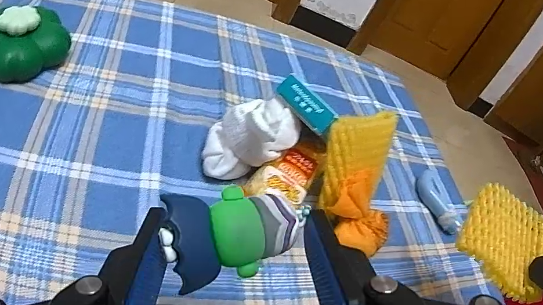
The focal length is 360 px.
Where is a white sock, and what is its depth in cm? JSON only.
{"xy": [252, 137], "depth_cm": 23.9}
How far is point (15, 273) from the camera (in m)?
0.16
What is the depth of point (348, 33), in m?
1.86
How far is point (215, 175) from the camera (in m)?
0.25
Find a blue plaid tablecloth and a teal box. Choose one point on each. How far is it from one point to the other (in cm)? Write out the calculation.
Blue plaid tablecloth: at (13, 182), depth ~ 19.4 cm
Teal box: at (307, 104), depth ~ 25.6 cm
Difference across the image ~ 20.1 cm
Depth difference = 25.6 - 19.4 = 6.2 cm
Distance = sqrt(difference across the image**2 + depth difference**2) = sqrt(20.1**2 + 6.2**2) = 21.0 cm
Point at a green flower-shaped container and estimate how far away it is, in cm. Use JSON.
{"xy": [20, 44], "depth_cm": 24.2}
